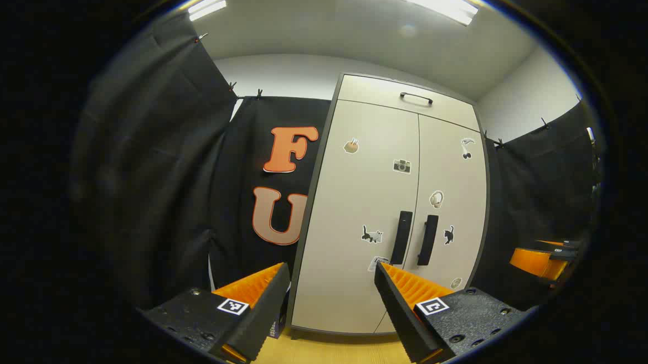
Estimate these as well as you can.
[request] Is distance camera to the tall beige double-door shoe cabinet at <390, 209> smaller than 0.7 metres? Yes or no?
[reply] yes
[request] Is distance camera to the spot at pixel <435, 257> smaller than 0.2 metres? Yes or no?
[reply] no
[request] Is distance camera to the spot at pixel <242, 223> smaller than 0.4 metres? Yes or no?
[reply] no
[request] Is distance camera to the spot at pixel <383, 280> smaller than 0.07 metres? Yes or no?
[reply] no
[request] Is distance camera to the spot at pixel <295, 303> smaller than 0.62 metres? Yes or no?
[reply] yes
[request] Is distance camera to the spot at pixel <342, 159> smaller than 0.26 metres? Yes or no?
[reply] no
